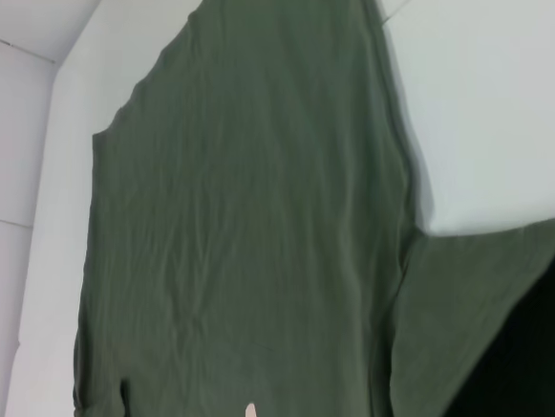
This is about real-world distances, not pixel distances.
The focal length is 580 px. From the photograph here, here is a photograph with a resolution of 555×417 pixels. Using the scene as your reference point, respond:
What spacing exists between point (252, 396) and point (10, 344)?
72.0 cm

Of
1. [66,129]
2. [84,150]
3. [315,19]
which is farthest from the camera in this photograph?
[66,129]

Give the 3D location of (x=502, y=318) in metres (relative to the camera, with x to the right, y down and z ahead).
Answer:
(0.106, 0.051, 0.274)

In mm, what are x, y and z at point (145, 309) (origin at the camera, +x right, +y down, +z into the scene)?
(-134, 103, 592)

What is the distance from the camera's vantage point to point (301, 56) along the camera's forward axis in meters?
0.478

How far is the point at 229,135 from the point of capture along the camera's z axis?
54.4cm

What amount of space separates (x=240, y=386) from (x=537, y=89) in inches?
11.10

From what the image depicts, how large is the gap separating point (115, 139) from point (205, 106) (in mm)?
258

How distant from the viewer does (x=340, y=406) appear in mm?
343

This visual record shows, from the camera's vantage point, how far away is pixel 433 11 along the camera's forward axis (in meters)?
0.369

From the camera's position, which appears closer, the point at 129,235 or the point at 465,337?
the point at 465,337

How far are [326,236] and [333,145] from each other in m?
0.067

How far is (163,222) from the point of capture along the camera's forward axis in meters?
0.613

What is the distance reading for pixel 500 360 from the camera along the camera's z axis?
27.0cm

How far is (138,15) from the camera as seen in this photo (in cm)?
87.8

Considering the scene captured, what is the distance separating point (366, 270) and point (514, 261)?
96 mm

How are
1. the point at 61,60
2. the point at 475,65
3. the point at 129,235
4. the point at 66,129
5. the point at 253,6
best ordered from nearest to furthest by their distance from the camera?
the point at 475,65 < the point at 253,6 < the point at 129,235 < the point at 66,129 < the point at 61,60

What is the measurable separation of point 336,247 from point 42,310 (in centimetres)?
66.0

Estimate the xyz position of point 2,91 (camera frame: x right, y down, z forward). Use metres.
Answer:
(-0.548, -0.233, 1.166)

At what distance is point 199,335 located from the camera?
495 mm

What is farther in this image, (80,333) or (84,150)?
(84,150)

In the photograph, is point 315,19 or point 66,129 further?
point 66,129

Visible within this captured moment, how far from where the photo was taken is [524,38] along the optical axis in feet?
1.010
